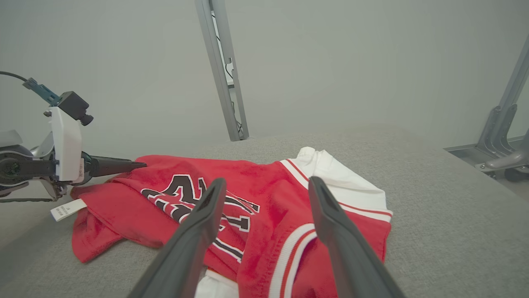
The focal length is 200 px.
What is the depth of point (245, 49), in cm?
58.7
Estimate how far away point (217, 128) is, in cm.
69.6
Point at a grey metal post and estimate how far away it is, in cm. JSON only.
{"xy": [223, 83], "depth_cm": 63.0}
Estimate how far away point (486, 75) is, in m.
0.638
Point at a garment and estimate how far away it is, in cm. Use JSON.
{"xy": [116, 215], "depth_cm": 22.4}
